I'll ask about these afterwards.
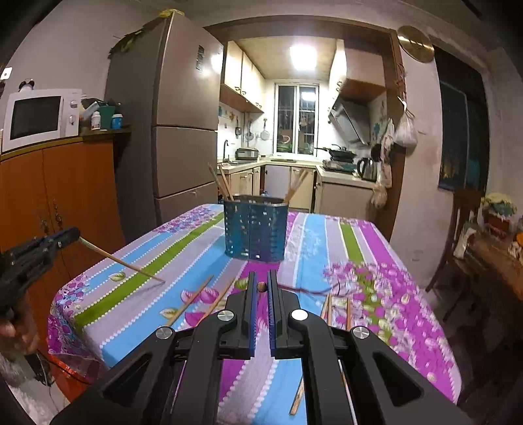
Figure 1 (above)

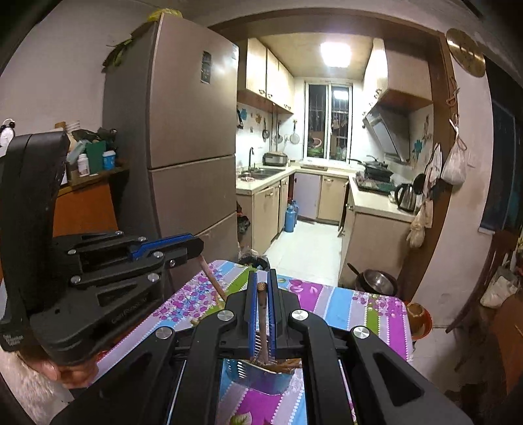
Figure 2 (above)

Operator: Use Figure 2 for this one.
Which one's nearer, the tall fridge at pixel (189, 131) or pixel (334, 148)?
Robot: The tall fridge at pixel (189, 131) is closest.
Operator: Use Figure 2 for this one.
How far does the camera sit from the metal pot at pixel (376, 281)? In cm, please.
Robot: Around 133 cm.
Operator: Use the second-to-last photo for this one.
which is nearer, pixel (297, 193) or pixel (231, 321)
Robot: It's pixel (231, 321).
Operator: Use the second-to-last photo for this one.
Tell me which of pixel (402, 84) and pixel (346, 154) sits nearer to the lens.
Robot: It's pixel (402, 84).
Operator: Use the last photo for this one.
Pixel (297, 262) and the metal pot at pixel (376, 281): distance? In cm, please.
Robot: Somewhere around 91 cm.
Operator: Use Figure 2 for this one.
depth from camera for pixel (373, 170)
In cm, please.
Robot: I'd estimate 173 cm.
